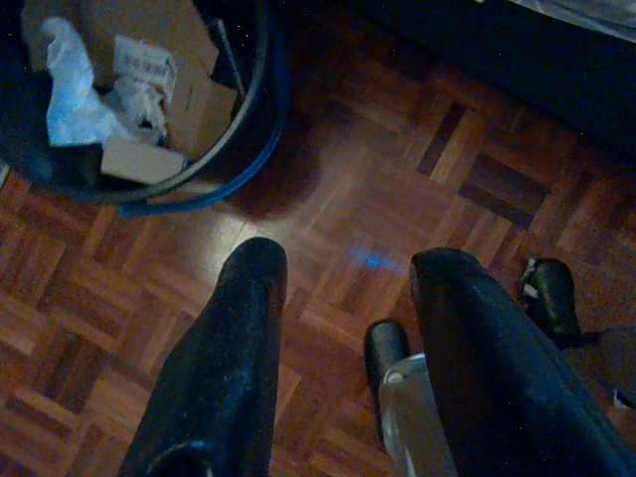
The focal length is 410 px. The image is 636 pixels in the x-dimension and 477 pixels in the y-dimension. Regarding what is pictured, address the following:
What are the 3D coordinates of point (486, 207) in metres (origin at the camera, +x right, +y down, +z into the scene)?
(0.252, -0.047, 0.621)

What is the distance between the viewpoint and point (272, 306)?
7.6 centimetres

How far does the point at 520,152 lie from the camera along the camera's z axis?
0.62 meters

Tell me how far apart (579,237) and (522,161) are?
147mm

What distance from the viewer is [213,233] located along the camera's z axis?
63.1cm

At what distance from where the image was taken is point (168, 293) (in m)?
0.64

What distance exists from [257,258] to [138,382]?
2.175 ft

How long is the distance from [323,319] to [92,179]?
37.0 centimetres

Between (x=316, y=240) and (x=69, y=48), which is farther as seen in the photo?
(x=316, y=240)

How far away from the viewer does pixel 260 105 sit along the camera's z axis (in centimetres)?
38.2

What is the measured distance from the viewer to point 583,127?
23.04 inches

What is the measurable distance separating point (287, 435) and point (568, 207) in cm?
56.4

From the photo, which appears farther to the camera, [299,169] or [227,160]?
[299,169]

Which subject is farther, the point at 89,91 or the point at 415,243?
the point at 415,243

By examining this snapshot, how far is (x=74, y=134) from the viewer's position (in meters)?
0.43

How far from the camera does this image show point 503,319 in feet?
0.22

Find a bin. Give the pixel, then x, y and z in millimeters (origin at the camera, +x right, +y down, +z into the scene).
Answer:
(259, 98), at (-58, -127, 368)

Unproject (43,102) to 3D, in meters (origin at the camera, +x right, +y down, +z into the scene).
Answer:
(-0.303, -0.147, 0.433)
